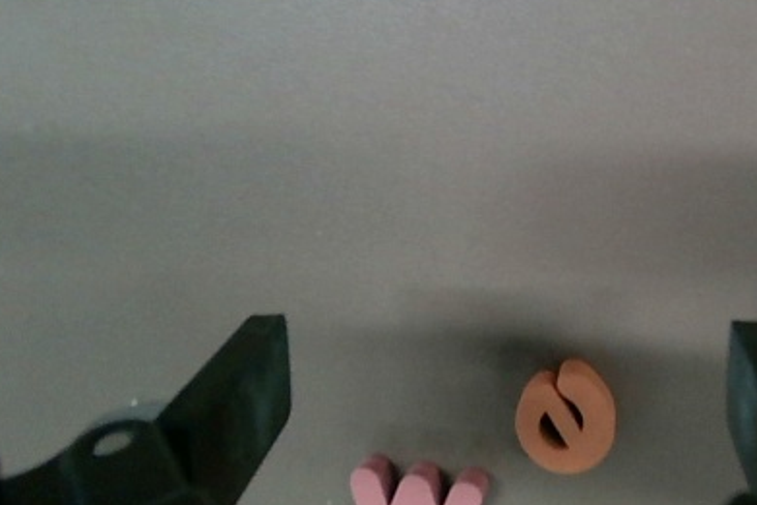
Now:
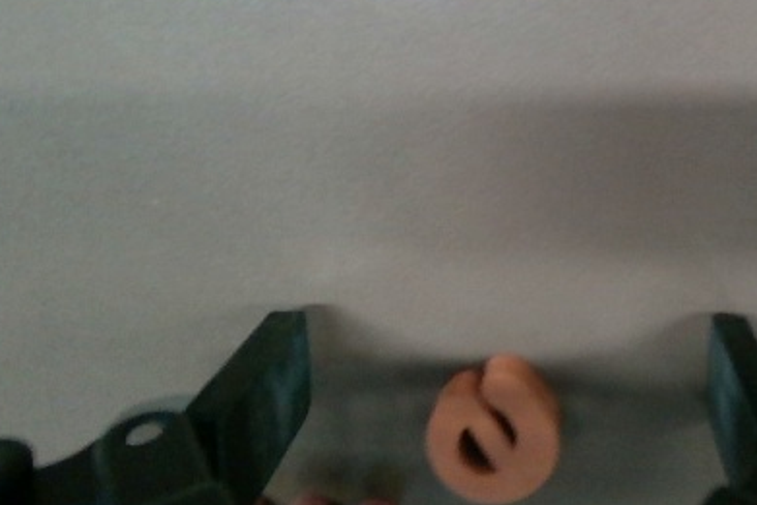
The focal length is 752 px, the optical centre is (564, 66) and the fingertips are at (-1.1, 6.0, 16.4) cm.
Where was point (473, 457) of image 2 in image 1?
[551, 435]
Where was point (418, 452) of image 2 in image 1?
[509, 427]
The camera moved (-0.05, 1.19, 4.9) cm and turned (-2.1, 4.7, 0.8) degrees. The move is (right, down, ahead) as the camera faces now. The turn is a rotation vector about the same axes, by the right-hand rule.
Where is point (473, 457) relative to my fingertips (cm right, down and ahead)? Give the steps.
Match in image 1: (551, 435)
Lens distortion: small
With the camera's turn undone = (551, 435) rotated by (2.1, -4.7, -0.8) degrees = (495, 404)
Shift in y = 404 − 457 = -53 px
Pixels from centre = 404 − 66 = 338 px
Depth = (focal length × move down − pixels from centre × move ahead) ÷ shift = (752 × 1.19 − 338 × 4.9) ÷ (-53) = (894.88 − 1656.2) ÷ (-53) = -761.32 ÷ (-53) = 14.4 cm
Right of the camera = (x − centre x) × depth ÷ focal length = (473 − 564) × 14.4 ÷ 752 = -1.7 cm
Down from the camera = (y − centre y) × depth ÷ focal length = (457 − 66) × 14.4 ÷ 752 = 7.5 cm
From the fingertips = (right, down, depth) − fingertips = (-1.7, 7.5, 14.4) − (-1.1, 6.0, 16.4) = (-0.6, 1.5, -2.0) cm
Between the fingers? maybe
